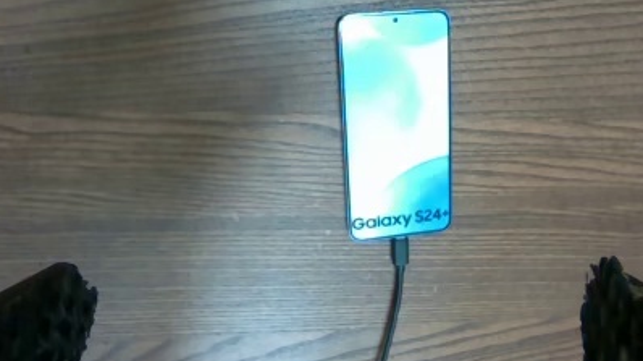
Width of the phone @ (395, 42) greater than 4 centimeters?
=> yes
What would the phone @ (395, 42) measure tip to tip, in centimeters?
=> 15.6 centimeters
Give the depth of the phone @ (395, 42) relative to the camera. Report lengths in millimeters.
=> 345 millimeters
